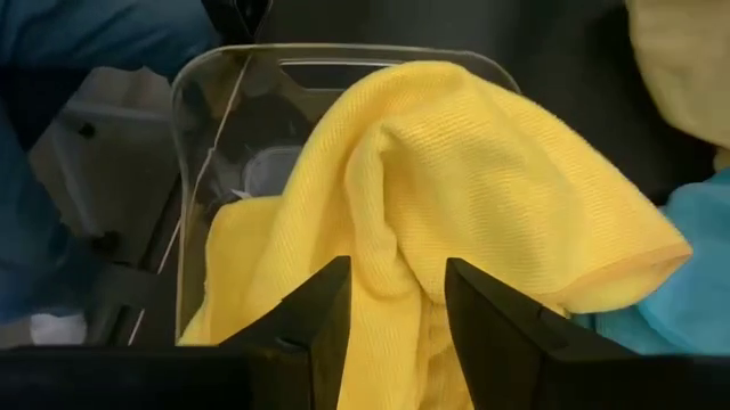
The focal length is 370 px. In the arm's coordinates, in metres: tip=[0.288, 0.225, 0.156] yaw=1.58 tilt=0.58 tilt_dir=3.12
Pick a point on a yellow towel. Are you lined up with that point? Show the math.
Yellow towel: at (456, 183)
Spot straight below the gripper: (386, 278)
Error right in the image ≈ 0.028 m
Error up in the image ≈ 0.039 m
Image right, in the arm's axes = (cos(yaw), sin(yaw)) = (cos(1.58), sin(1.58)) = (-0.009, 1.000)
Image up, in the arm's axes = (-sin(yaw), cos(yaw)) = (-1.000, -0.009)
Move = error right * image right + error up * image up = 0.028 * (-0.009, 1.000) + 0.039 * (-1.000, -0.009) = (-0.039, 0.028) m
Goal = tip + move = (0.288, 0.225) + (-0.039, 0.028) = (0.249, 0.253) m
Length of the move = sqrt((-0.039)^2 + 0.028^2) = 0.048 m
Lined up (within 0.02 m)? 0.048 >= 0.02, so no
